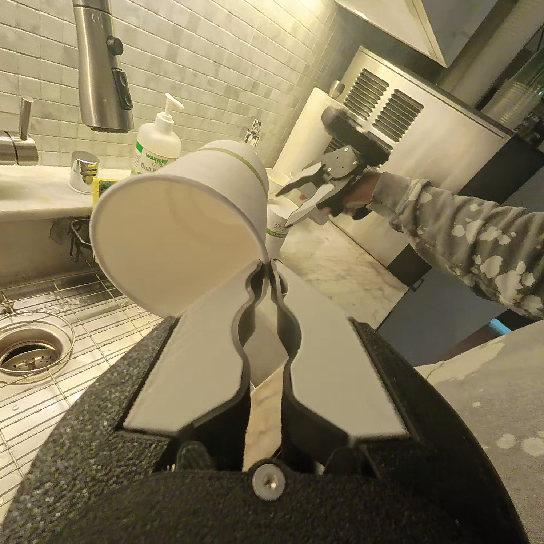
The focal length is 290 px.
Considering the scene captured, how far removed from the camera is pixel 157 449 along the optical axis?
0.057 m

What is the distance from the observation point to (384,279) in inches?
35.69

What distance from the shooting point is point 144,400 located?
2.64 inches

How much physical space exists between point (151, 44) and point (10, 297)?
0.507 metres

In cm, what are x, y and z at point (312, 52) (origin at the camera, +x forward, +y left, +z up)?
(83.4, -10.6, 57.9)

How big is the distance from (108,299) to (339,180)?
1.651 ft

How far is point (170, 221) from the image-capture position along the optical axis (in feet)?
0.554

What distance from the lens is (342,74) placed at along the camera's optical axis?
0.992 m

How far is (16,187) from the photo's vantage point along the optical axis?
1.537ft

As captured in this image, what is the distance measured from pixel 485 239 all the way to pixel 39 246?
2.313 feet

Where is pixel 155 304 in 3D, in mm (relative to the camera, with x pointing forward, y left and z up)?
(165, 67, -20)

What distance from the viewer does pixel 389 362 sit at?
0.080m

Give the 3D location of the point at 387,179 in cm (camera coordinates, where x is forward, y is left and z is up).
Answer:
(49.6, -18.7, 14.8)

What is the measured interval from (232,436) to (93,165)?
1.897 ft

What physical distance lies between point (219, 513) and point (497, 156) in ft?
3.145

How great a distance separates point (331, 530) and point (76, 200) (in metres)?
0.606

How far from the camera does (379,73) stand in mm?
866

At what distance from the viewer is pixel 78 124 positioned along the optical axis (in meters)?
0.536
